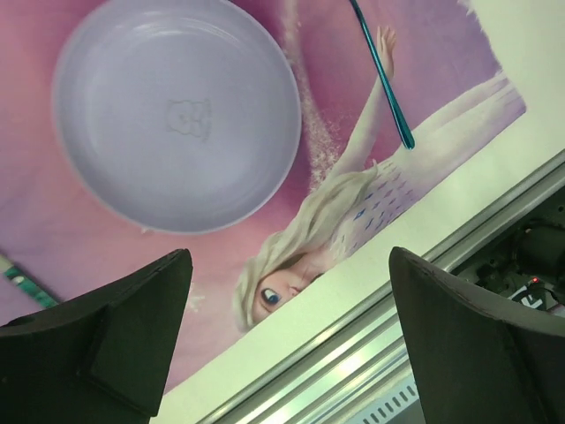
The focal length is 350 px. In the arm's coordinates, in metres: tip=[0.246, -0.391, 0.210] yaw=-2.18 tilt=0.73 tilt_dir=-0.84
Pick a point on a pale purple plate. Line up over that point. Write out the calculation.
Pale purple plate: at (177, 103)
Going straight down, the gripper lands at: (253, 201)
Gap right in the picture ≈ -0.065 m
Gap up in the picture ≈ 0.088 m
Picture right, in the arm's axes = (cos(yaw), sin(yaw)) = (cos(-2.18), sin(-2.18)) = (-0.572, -0.820)
Picture up, in the arm's axes = (-sin(yaw), cos(yaw)) = (0.820, -0.572)
Move = gap right * picture right + gap up * picture up = -0.065 * (-0.572, -0.820) + 0.088 * (0.820, -0.572) = (0.109, 0.003) m
Goal = tip + move = (0.246, -0.391) + (0.109, 0.003) = (0.355, -0.388) m
Distance to move = sqrt(0.109^2 + 0.003^2) = 0.109 m
Lined up to begin with (within 0.02 m)? 0.109 >= 0.02, so no
